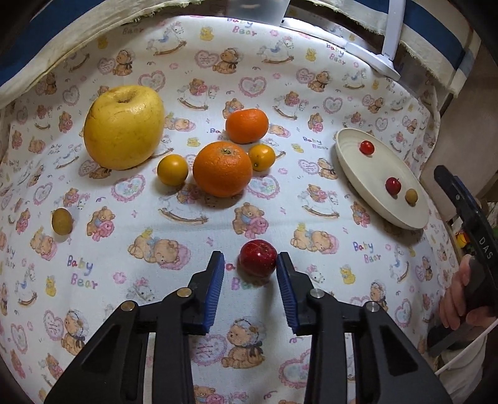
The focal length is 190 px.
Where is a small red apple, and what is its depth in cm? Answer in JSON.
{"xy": [258, 257], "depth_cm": 12.3}
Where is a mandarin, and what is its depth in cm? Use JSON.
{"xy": [247, 125], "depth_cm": 19.2}
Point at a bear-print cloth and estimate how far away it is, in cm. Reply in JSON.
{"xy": [186, 242], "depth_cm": 14.0}
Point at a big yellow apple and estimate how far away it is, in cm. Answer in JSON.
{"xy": [124, 127], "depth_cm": 12.3}
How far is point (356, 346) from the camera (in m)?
0.054
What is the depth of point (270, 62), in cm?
18.8
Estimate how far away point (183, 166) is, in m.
0.154
